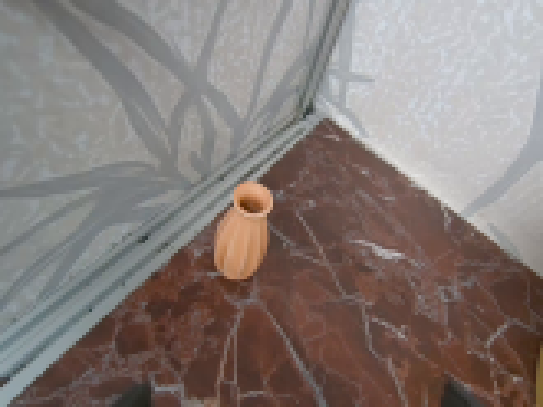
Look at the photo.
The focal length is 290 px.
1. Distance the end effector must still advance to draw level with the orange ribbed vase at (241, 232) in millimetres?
194 millimeters
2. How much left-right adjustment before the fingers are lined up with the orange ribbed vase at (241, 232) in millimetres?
49 millimeters left
